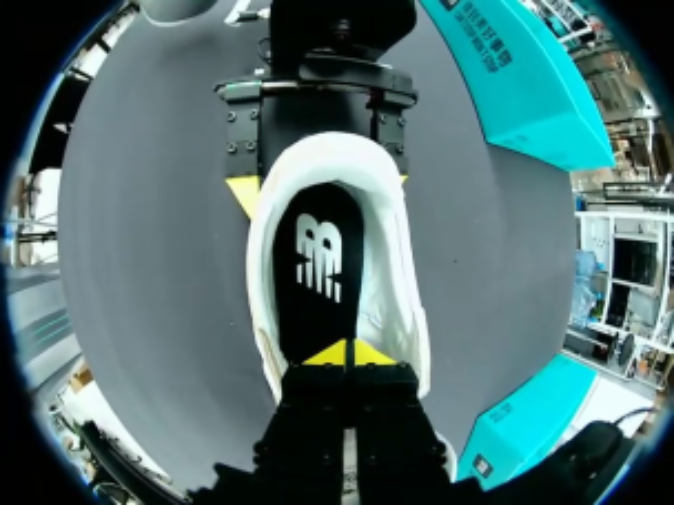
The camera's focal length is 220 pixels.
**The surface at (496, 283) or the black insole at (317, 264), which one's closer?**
The black insole at (317, 264)

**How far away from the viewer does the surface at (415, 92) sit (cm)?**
11.6 cm

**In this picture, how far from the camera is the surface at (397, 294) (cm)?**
11.5 cm

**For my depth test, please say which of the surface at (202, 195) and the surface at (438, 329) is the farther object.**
The surface at (438, 329)

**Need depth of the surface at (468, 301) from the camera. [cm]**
22.4 cm

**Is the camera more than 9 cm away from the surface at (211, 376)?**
Yes

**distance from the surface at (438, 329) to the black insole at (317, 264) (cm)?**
15.8 cm

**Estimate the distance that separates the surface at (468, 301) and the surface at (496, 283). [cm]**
5.2 cm

